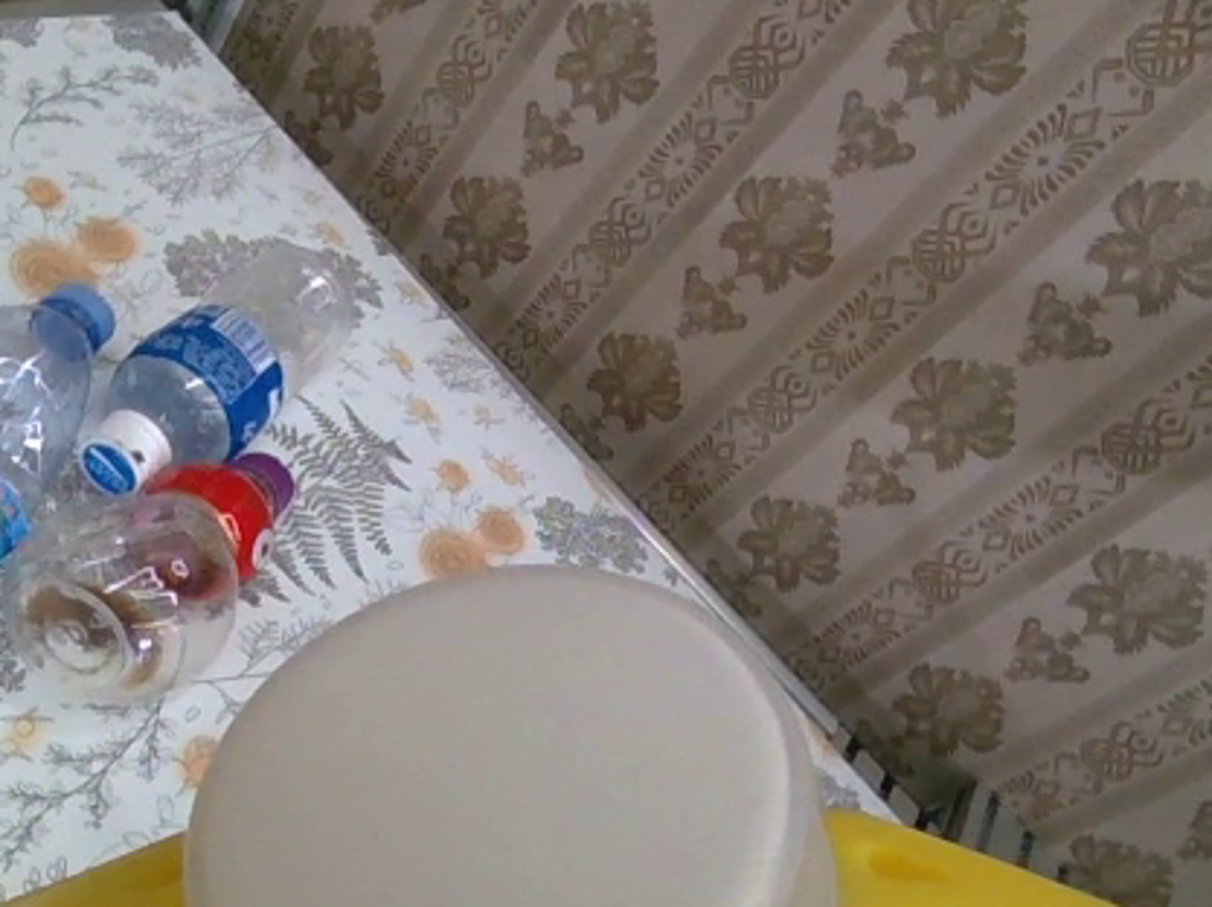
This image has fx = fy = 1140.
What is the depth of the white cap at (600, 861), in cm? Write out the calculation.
Actual size ≈ 3.9 cm
Endpoints: (184, 861), (832, 861)
Size in pixels = 832 - 184 = 648 px
Distance = focal length × actual size / size in pixels = 1140 × 3.9 / 648 = 6.9 cm
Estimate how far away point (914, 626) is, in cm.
68.3
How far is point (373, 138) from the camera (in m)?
0.754
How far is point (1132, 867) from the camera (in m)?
0.668
